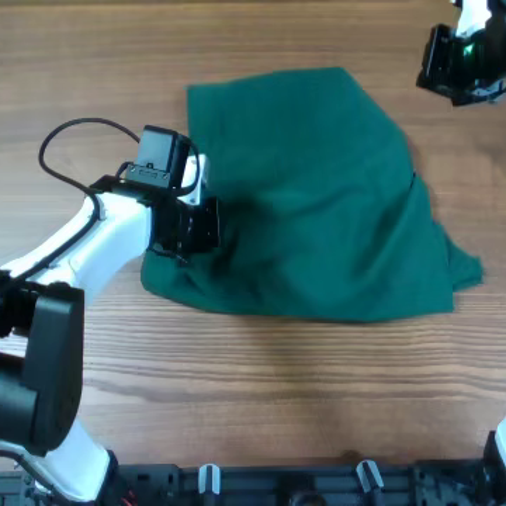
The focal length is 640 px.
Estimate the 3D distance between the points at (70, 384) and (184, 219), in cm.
32.6
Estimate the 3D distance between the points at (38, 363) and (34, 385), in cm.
1.6
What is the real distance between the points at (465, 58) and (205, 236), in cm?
37.1
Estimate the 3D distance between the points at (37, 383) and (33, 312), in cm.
6.0
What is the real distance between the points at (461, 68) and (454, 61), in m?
0.015
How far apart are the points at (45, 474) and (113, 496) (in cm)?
13.7
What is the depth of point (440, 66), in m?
0.737
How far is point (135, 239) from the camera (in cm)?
62.0
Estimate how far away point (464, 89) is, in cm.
74.6
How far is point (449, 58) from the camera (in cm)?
73.7
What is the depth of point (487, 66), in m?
0.681
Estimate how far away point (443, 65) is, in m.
0.738
